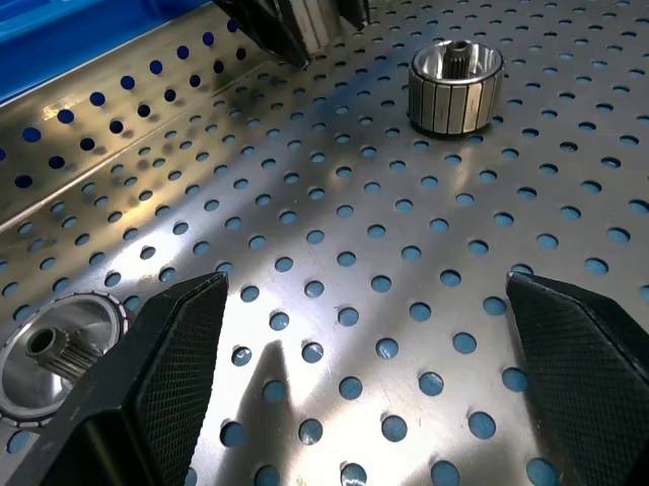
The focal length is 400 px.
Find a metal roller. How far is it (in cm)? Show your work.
Pixel: (456, 75)
Edge pixels: (456, 41), (456, 134)
Size in the image = 134 − 41 = 93 px
Physical size ≈ 3.5 cm
Distance from the camera = focal length × physical size / size in the image = 400 × 3.5 / 93 = 15.1 cm
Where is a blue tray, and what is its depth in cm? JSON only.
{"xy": [48, 35], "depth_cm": 17.1}
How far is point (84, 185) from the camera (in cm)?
18.2
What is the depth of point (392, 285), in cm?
12.5
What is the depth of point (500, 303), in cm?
11.6
